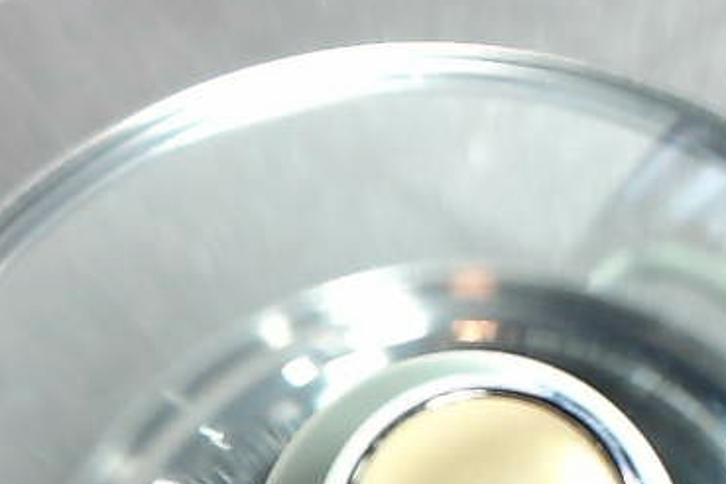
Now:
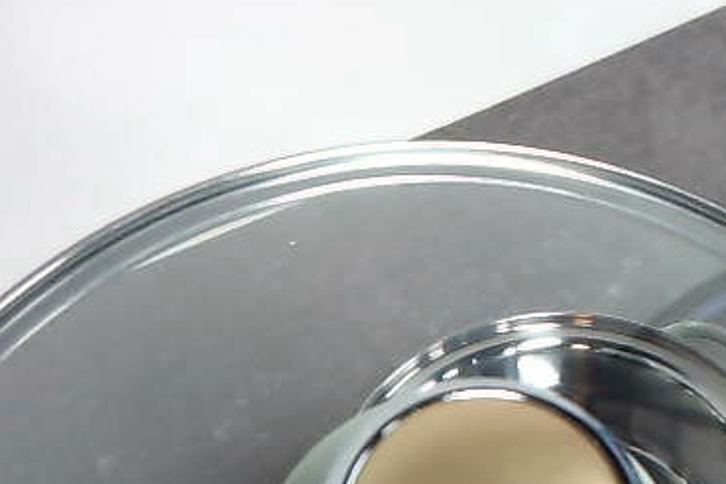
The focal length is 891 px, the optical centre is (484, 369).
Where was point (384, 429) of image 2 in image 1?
moved
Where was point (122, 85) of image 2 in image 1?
out of view
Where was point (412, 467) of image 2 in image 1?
moved
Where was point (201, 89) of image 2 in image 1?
out of view
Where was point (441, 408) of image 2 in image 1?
moved
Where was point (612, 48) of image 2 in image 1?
out of view
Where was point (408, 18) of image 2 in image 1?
out of view
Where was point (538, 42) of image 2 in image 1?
out of view
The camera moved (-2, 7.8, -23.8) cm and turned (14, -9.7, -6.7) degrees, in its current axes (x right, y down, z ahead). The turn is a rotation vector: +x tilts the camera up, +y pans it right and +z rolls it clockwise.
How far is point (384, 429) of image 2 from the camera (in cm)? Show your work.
Same point in image 1: it moved, so can't triangulate
Depth by eye ≈ 11.4 cm
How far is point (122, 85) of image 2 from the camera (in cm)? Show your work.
Same point in image 1: out of view, so can't triangulate
Depth by eye ≈ 68.1 cm
